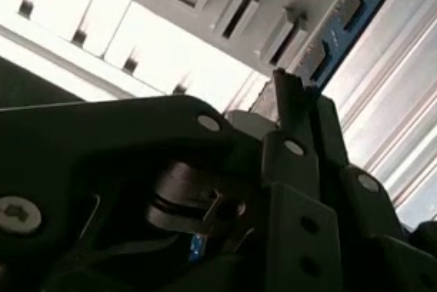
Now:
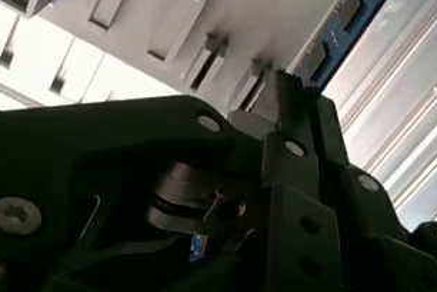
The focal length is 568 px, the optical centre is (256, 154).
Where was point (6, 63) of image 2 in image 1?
[26, 13]
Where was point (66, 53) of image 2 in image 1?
[89, 2]
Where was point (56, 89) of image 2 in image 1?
[78, 42]
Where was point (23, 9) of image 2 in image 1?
out of view
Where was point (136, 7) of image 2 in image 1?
out of view
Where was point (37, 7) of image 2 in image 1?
out of view
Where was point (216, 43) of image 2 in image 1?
out of view
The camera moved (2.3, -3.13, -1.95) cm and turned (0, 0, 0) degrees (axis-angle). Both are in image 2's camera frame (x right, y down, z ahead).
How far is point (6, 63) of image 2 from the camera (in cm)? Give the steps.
Same point in image 1: (26, 13)
Lens distortion: small
Without the rotation = (26, 13) rotated by (0, 0, 0) degrees = (26, 13)
Parallax in y = 13 - 63 = -50 px
Pixels from centre = 13 - 154 = -141 px
Depth = (focal length × move down - pixels from centre × move ahead) / parallax = (568 × (-3.13) - (-141) × (-1.95)) / (-50) = (-1777.84 - 274.95) / (-50) = -2052.79 / (-50) = 41.1 cm
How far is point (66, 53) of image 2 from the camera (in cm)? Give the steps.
Same point in image 1: (89, 2)
Lens distortion: small
Without the rotation = (89, 2) rotated by (0, 0, 0) degrees = (89, 2)
Parallax in y = 2 - 53 = -51 px
Pixels from centre = 2 - 154 = -152 px
Depth = (focal length × move down - pixels from centre × move ahead) / parallax = (568 × (-3.13) - (-152) × (-1.95)) / (-51) = (-1777.84 - 296.4) / (-51) = -2074.24 / (-51) = 40.7 cm
